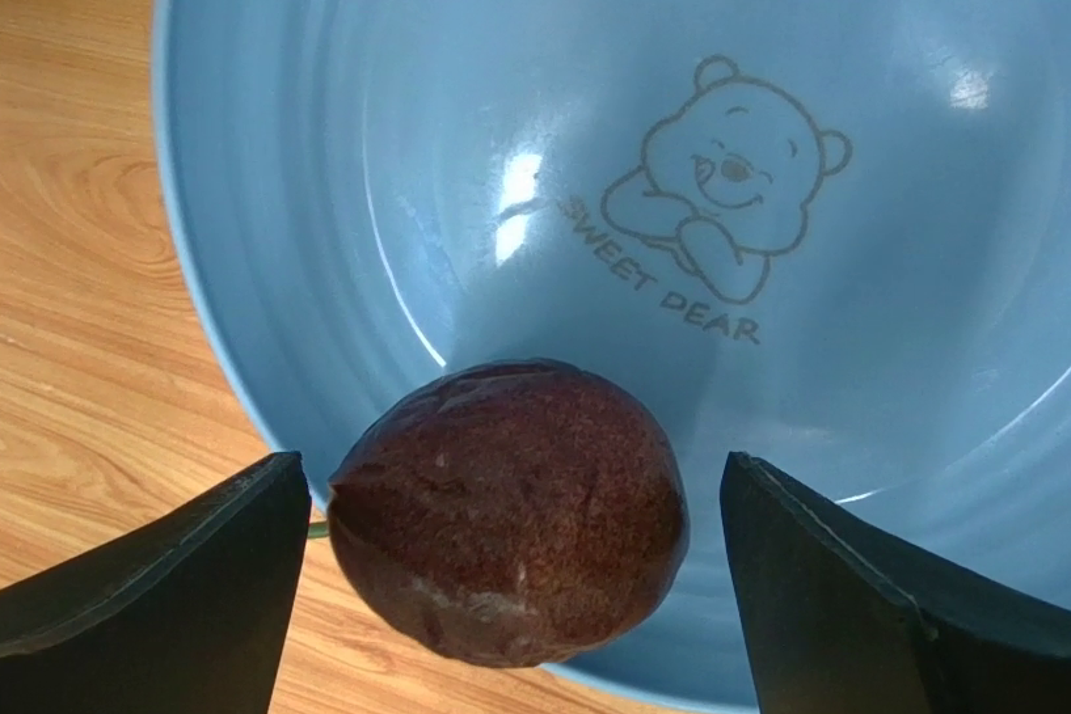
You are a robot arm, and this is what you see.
The span of the dark purple fruit from edge to edge is 2.4 inches.
Between the dark purple fruit at (514, 546) and the blue plate at (966, 362), the distance is 3.4 inches.
